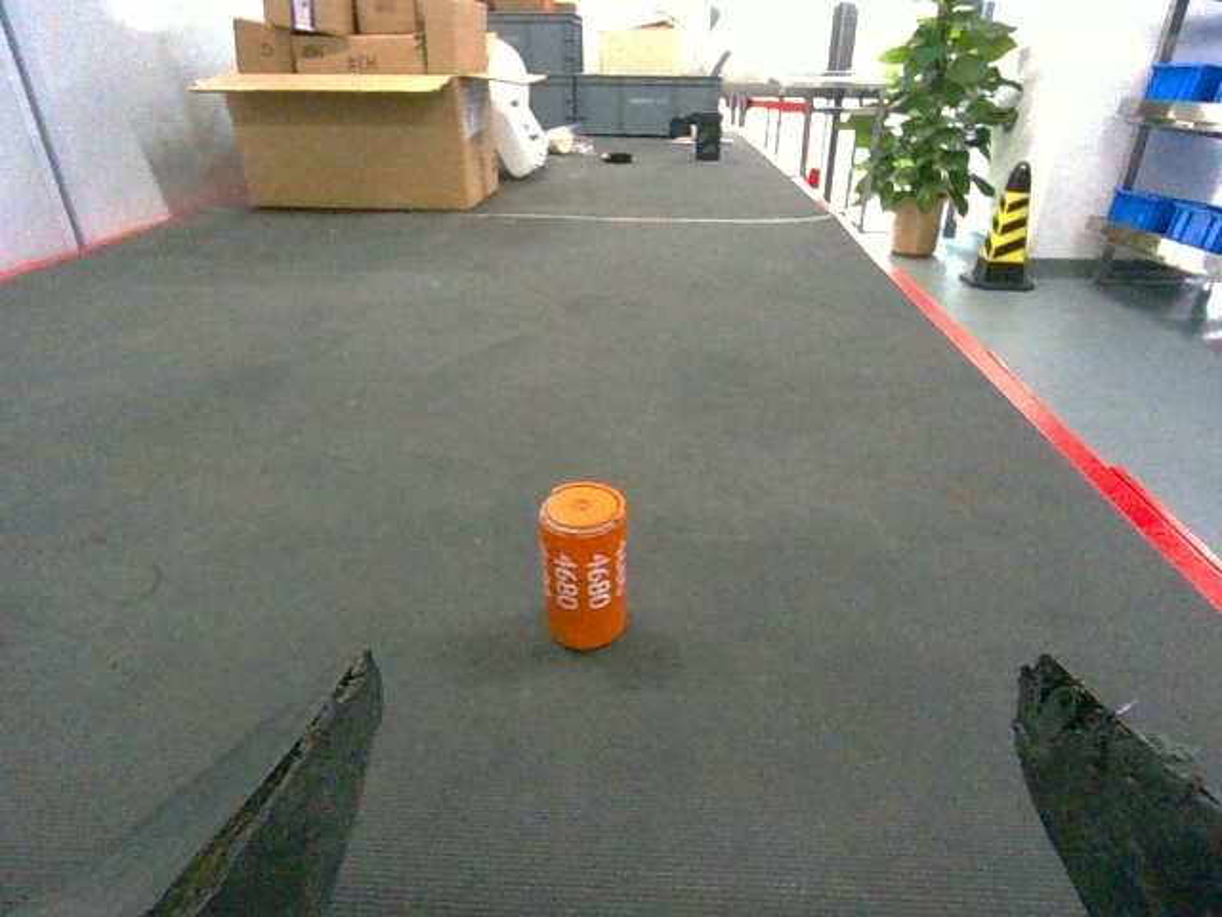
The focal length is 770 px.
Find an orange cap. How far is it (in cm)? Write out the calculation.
Position in the image: (585, 568)
Endpoints: (583, 482), (583, 650)
Size in pixels = 650 − 482 = 168 px
Real size ≈ 9.0 cm
Distance from the camera = focal length × real size / size in pixels = 770 × 9.0 / 168 = 41.2 cm
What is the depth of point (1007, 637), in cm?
42.3
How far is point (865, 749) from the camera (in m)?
0.36
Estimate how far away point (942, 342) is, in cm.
85.8
